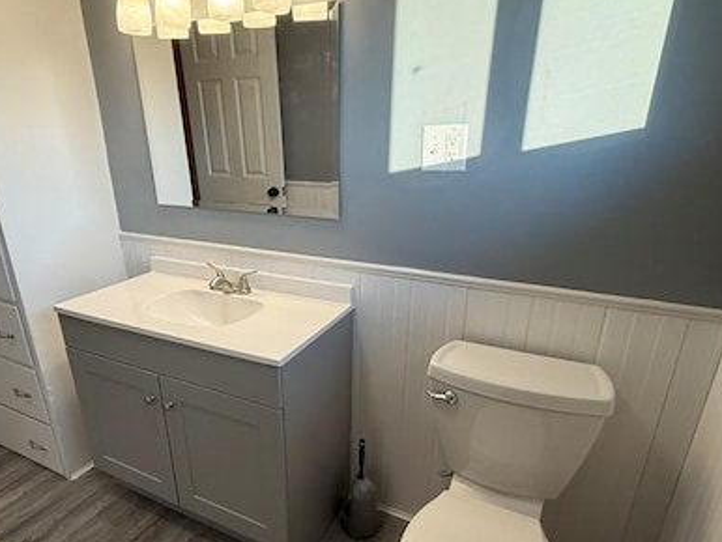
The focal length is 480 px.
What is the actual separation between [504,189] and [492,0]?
0.45m

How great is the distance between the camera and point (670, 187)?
1.21 metres

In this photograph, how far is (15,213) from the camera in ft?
5.39

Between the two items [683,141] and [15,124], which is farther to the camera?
[15,124]

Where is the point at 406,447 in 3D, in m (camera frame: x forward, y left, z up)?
(1.68, -0.15, -0.64)

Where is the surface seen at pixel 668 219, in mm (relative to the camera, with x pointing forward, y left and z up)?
(1230, -716, 110)

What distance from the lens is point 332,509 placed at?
1691mm

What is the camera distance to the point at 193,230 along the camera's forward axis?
1.87 metres

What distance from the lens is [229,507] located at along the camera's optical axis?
58.7 inches

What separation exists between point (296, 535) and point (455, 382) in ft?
2.42

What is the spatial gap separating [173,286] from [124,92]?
2.47ft

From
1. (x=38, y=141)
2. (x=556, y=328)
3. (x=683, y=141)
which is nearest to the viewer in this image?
(x=683, y=141)

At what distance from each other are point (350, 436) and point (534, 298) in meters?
0.83

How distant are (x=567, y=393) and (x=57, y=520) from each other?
6.08 feet

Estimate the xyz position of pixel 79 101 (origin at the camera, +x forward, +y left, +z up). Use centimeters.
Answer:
(183, 108, 63)

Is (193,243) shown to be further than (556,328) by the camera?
Yes

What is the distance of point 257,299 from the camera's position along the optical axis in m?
1.69

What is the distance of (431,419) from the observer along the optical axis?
1.61 m

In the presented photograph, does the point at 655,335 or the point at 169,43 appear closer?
the point at 655,335

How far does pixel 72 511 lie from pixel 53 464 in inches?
11.2

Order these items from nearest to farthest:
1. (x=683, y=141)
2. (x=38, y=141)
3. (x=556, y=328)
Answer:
(x=683, y=141) < (x=556, y=328) < (x=38, y=141)

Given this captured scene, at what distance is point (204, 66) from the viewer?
167 cm

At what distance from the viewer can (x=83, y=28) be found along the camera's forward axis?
1816 mm
